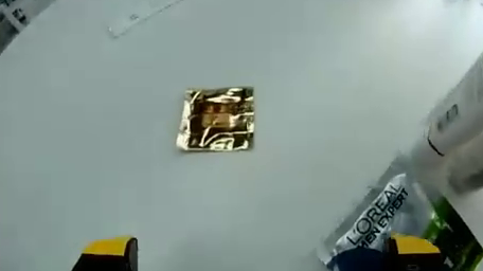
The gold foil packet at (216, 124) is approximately 6.4 cm in width.
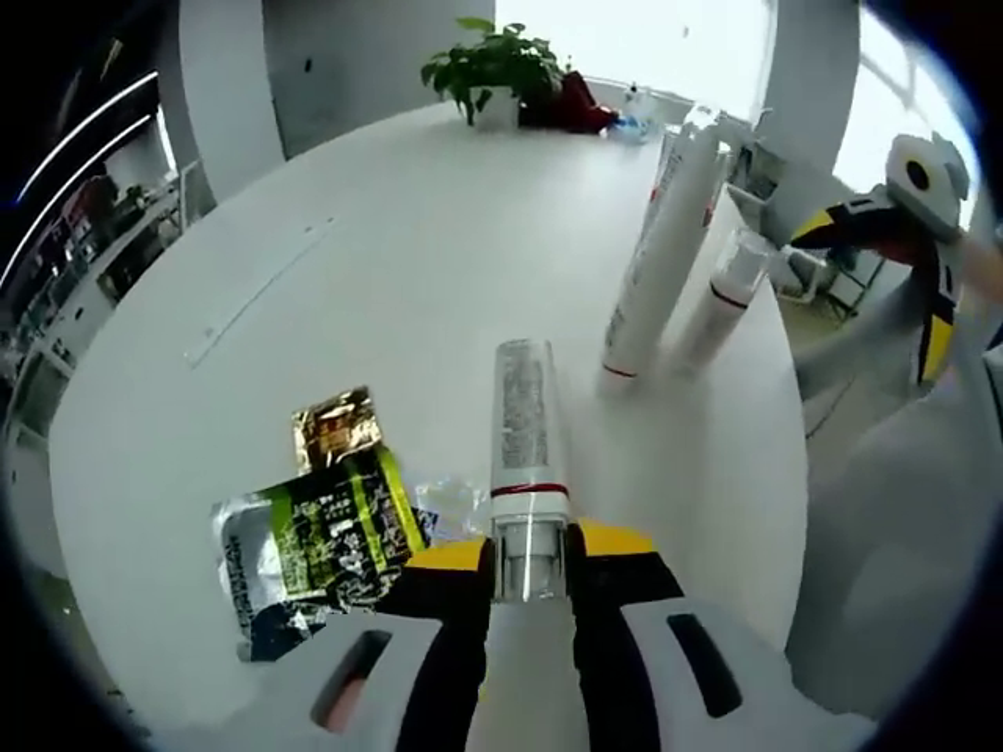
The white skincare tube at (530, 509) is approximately 2.6 cm in width.
